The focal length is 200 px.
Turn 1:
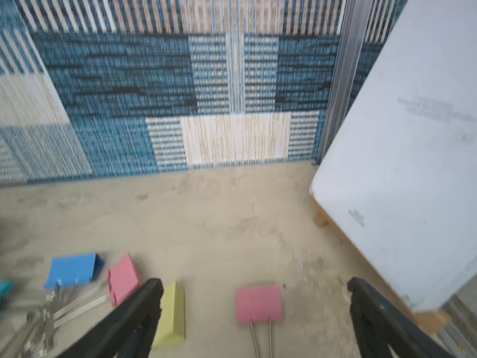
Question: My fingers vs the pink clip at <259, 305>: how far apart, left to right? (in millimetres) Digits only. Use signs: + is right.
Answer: 3

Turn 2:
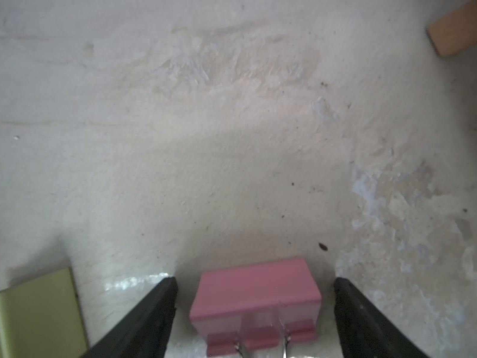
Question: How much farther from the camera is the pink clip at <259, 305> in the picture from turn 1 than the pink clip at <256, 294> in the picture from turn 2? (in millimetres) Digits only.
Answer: 144

